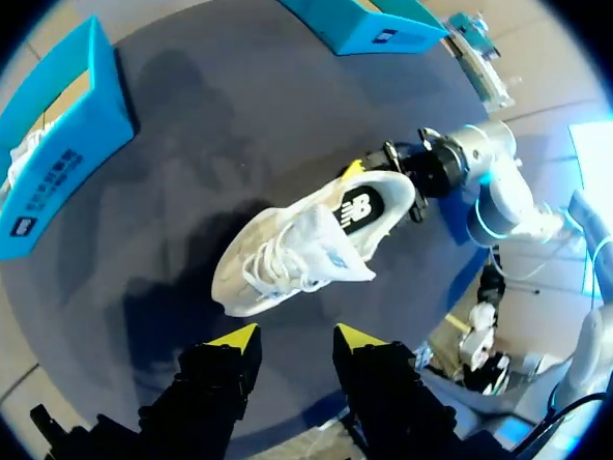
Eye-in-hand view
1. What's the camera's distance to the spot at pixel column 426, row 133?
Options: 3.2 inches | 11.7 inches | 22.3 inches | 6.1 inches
11.7 inches
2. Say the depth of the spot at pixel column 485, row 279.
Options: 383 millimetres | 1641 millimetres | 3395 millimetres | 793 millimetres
1641 millimetres
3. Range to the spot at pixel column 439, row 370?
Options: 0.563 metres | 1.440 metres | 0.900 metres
0.900 metres
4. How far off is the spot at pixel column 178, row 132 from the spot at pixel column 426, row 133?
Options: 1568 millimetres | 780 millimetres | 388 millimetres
388 millimetres
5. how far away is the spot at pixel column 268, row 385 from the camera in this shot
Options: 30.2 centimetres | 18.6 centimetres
30.2 centimetres
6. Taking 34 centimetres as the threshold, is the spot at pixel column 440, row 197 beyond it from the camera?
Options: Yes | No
No
